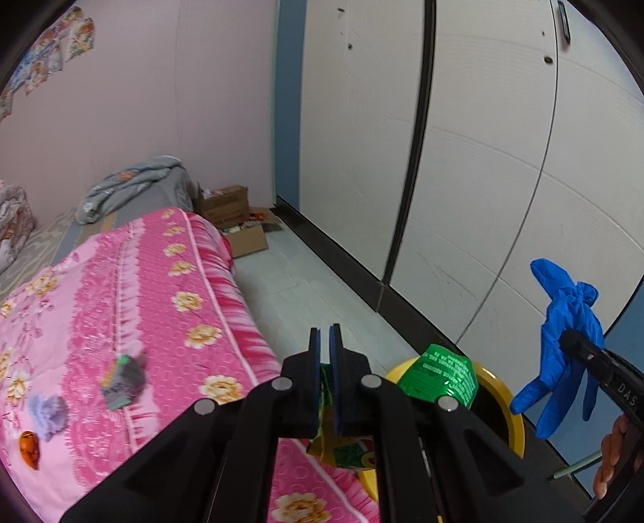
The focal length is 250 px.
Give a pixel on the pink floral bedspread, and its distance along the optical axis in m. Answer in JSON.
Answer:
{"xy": [161, 306], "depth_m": 0.339}

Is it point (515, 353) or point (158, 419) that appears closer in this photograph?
point (158, 419)

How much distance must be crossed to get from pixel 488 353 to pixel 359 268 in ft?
2.23

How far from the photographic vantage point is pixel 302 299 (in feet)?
3.92

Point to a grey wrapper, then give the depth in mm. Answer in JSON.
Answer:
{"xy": [125, 380], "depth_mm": 194}

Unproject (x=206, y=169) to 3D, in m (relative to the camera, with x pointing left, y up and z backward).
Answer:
(0.742, 0.666, -1.363)

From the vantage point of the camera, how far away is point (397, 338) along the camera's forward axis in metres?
1.03

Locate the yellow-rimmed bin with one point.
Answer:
[505,406]

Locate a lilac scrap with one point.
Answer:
[50,410]

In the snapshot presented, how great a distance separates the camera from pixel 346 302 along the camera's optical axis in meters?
1.19

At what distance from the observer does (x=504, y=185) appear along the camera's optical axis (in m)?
0.46

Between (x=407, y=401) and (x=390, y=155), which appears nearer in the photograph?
(x=407, y=401)

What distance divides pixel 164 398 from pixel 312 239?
4.204ft

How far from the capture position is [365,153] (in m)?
0.85

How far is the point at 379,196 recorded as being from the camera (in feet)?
2.86

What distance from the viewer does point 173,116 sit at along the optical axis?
3.404 ft

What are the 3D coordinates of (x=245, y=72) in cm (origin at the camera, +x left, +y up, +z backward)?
(47.1, 123.7, -108.9)

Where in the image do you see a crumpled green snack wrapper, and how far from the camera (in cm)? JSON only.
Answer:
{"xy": [443, 376], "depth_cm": 9.8}

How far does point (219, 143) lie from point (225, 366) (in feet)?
4.86

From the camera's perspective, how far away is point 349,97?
78.6 cm

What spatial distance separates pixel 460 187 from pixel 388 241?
378 mm

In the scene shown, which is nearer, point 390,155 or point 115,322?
point 115,322
